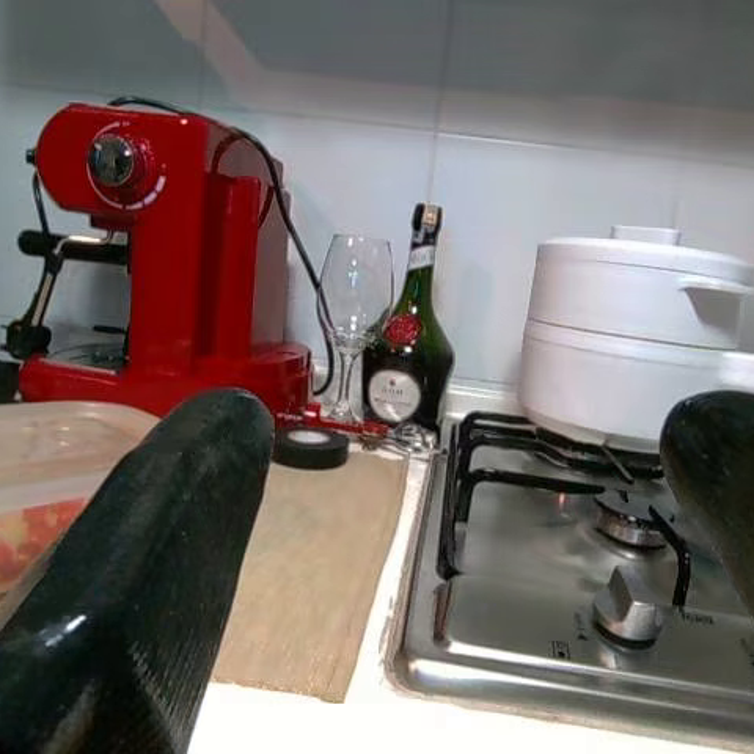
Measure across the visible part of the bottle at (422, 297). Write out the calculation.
Actual size ≈ 22.3 cm
Edge pixels: (392, 425), (441, 219)
Apparent size = √((441 − 392)² + (425 − 219)²) = 212 px
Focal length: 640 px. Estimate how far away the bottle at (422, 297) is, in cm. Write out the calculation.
Distance = focal length × actual size ÷ apparent size = 640 × 22.3 ÷ 212 = 67.3 cm
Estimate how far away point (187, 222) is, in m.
0.564
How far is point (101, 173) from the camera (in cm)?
54.8
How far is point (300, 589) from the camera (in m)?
0.328
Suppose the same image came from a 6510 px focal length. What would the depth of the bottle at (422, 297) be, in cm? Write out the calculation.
Distance = focal length × actual size ÷ apparent size = 6510 × 22.3 ÷ 212 = 684.8 cm
